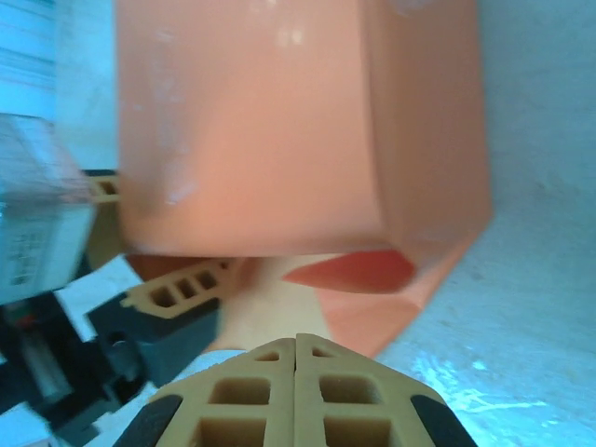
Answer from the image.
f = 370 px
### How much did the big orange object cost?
Can't tell from the photo.

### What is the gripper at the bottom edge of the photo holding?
Nothing; its fingers are closed together.

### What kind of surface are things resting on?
They are on a pale, bluish-grey surface with a shiny patch of glare.

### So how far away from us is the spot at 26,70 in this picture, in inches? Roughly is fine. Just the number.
23

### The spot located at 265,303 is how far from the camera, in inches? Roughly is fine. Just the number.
8

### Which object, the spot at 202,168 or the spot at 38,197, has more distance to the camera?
spot at 202,168

